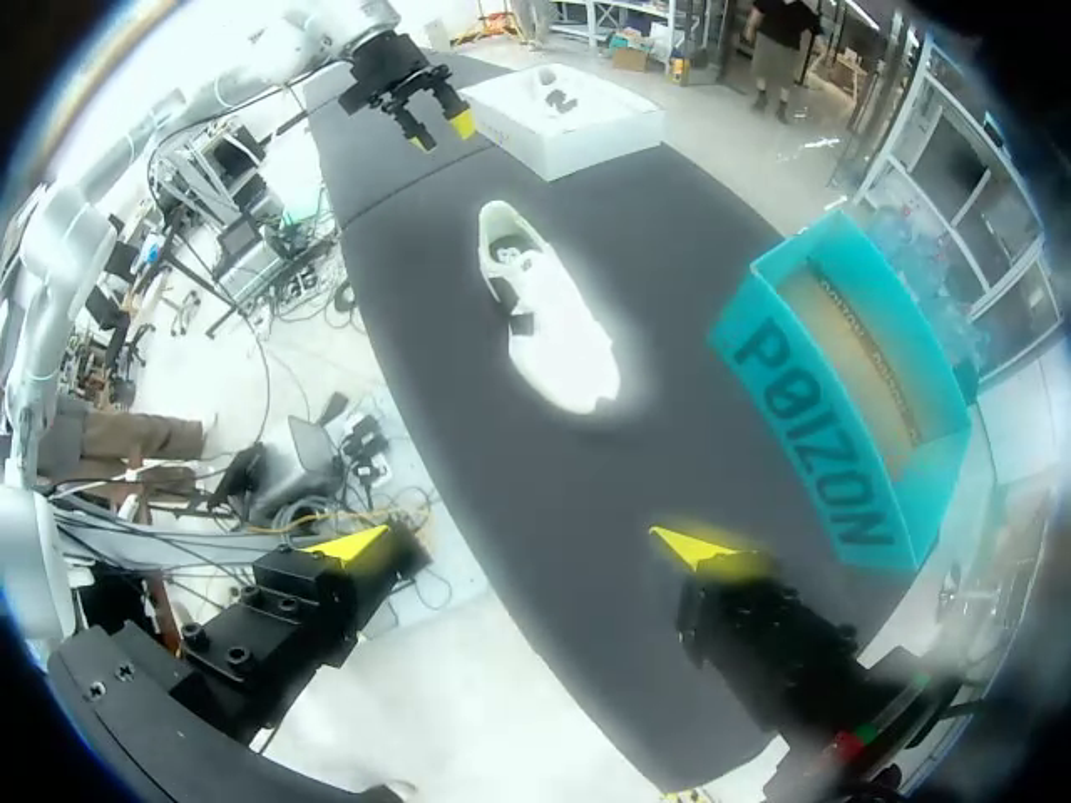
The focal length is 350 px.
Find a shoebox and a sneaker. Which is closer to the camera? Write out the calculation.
Shoebox: pixel (522, 112), depth ≈ 53.6 cm
Sneaker: pixel (559, 347), depth ≈ 37.3 cm
Comparison: 37.3 < 53.6
Closer to the camera: sneaker
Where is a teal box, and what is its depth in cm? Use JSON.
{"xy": [827, 409], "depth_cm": 26.6}
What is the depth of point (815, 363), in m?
0.260
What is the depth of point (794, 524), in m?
0.344
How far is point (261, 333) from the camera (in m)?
1.549
